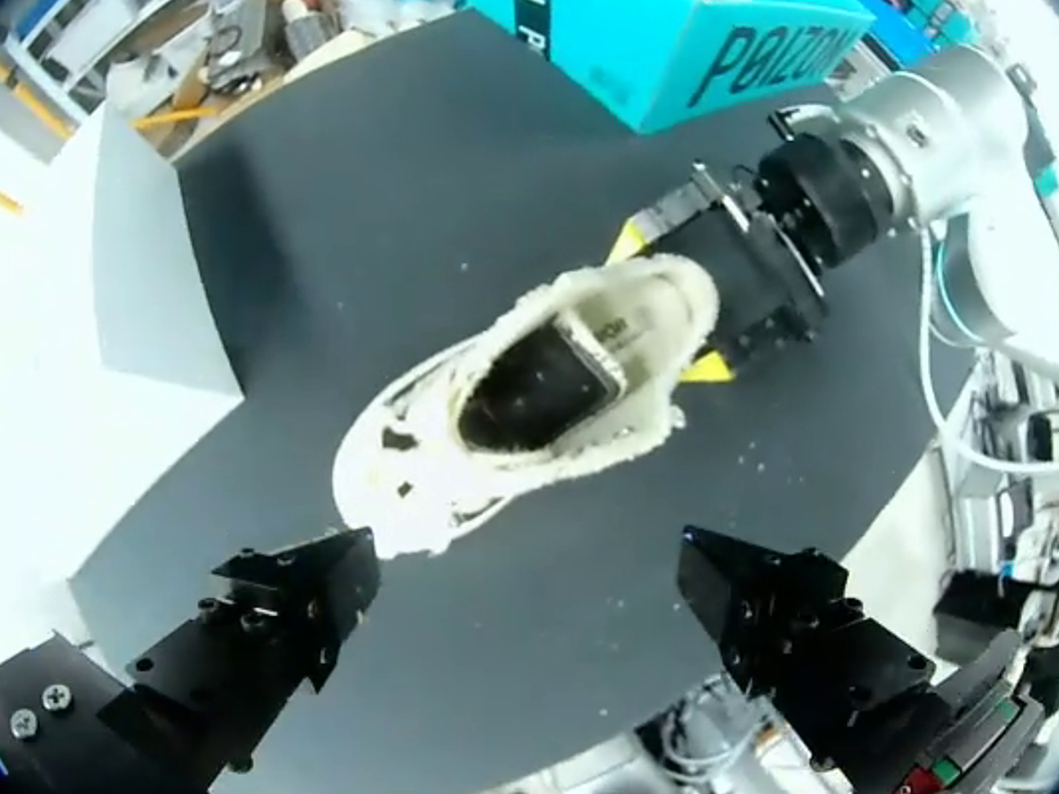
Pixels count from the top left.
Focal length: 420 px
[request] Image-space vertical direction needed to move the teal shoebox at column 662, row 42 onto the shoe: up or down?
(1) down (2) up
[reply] (1) down
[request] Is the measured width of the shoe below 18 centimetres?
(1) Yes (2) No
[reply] (1) Yes
